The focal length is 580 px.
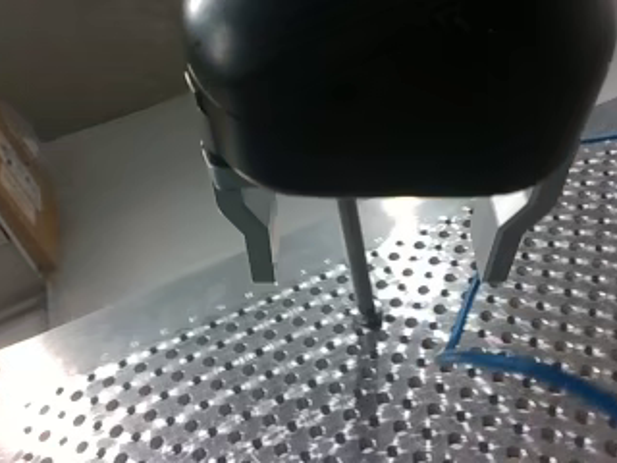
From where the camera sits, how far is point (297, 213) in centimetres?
159.8

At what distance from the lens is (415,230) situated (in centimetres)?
41.9

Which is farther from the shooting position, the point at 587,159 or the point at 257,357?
the point at 587,159

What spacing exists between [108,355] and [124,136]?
1993 mm

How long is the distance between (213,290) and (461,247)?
17.5 cm

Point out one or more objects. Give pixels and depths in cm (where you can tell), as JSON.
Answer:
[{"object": "thin post", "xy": [355, 257], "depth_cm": 32.9}, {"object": "cable", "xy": [535, 375]}]

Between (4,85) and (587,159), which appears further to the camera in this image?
(4,85)

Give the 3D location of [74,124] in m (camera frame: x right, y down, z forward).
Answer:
(-0.923, -0.421, 2.377)

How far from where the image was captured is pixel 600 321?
0.321 metres

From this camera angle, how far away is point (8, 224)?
1451 millimetres

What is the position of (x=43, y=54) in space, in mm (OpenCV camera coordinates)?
(-964, -641, 2206)

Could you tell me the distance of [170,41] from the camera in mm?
2343

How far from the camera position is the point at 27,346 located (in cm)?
40.7

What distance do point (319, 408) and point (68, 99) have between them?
7.505 feet

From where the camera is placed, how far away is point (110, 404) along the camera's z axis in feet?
1.154

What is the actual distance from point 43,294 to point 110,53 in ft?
3.680

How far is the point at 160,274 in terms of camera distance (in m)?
1.530

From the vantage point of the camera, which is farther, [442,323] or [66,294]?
[66,294]
